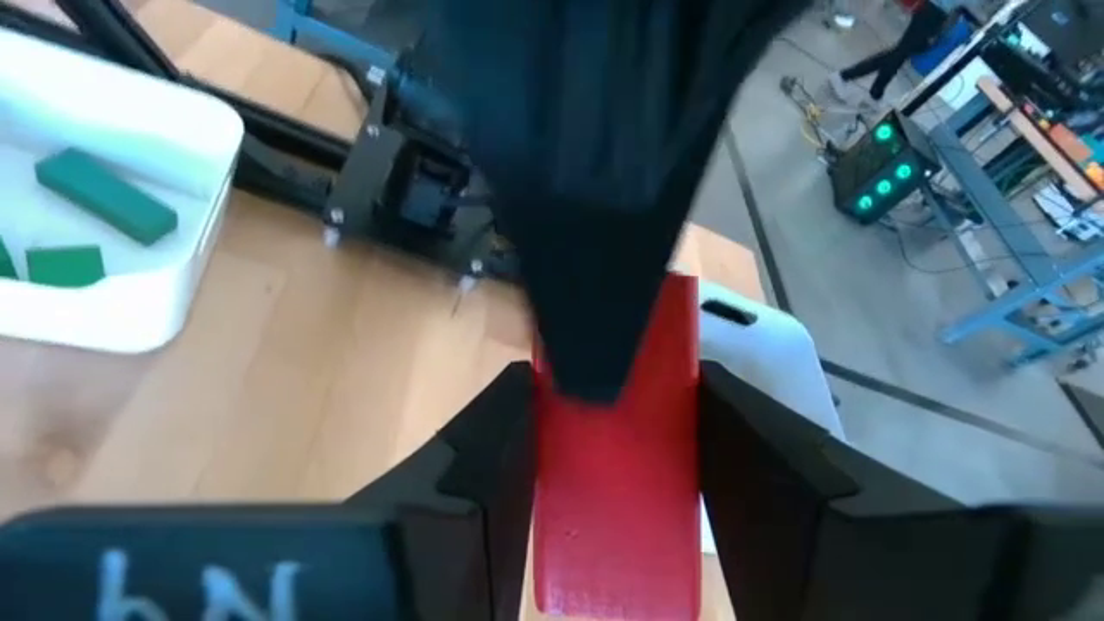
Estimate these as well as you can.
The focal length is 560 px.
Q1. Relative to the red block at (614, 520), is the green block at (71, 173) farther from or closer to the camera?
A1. farther

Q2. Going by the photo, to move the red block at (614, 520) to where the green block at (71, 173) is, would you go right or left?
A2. left

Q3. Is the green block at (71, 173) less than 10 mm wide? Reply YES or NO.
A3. NO

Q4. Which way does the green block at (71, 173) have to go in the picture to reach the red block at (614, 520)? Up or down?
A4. down

